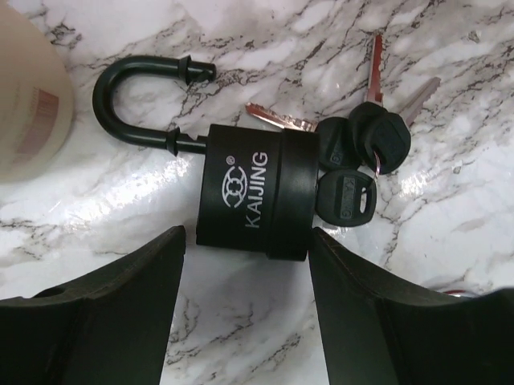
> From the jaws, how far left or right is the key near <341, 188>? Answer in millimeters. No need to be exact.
44 mm right
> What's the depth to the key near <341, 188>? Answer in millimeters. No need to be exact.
142 mm
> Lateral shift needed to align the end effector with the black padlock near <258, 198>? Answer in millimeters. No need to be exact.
6 mm right
